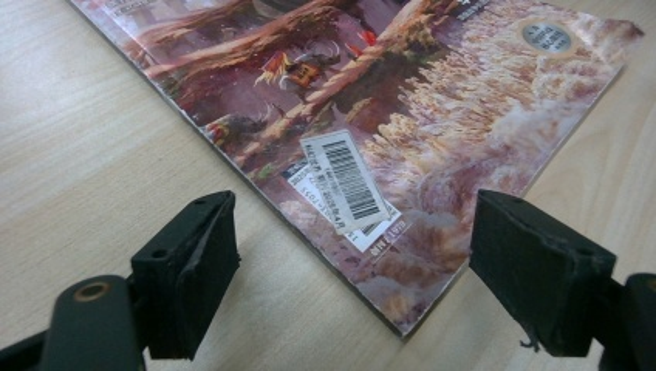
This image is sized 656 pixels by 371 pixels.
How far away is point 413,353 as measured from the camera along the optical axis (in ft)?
0.318

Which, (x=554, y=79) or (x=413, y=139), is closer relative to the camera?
(x=413, y=139)

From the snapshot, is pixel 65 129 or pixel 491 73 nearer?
pixel 65 129

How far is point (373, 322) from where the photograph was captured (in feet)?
0.330

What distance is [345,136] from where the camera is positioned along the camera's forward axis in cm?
12.8

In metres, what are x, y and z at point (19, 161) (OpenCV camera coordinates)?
(-0.111, -0.008, 0.120)

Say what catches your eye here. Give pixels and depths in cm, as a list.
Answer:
- magazine [403, 132]: 13.1 cm

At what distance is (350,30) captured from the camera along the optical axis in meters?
0.161

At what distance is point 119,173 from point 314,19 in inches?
4.41

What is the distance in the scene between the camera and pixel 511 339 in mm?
101

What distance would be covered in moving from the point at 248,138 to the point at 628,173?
155 mm

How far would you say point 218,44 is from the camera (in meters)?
0.149

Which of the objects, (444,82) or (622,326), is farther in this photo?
(444,82)

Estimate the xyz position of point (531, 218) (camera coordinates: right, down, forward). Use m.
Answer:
(0.045, 0.007, 0.073)

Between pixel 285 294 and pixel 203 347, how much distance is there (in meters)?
0.027

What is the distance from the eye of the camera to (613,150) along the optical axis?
142 millimetres

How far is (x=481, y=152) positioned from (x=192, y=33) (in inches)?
5.34

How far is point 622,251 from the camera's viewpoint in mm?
119
